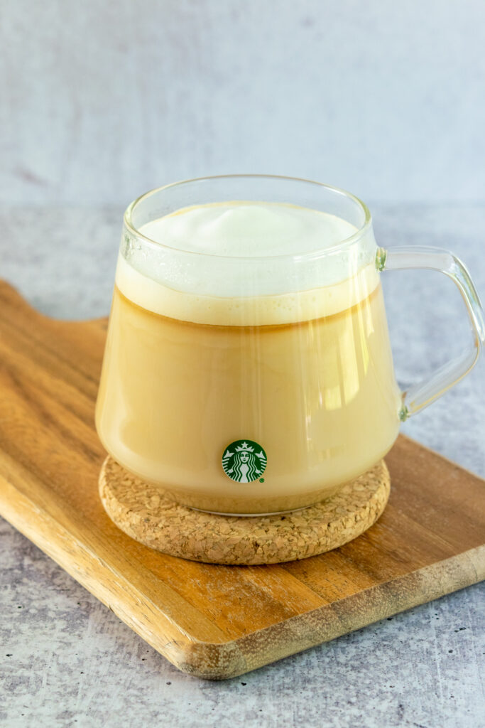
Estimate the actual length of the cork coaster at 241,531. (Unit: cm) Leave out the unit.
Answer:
9.1
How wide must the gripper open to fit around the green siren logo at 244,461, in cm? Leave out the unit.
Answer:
1.4
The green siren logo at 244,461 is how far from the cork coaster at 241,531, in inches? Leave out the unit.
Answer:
1.3
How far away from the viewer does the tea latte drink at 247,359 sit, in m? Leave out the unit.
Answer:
0.482
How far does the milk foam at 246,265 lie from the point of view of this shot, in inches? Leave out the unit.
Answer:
18.7
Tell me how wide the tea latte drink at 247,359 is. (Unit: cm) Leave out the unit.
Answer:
10.3
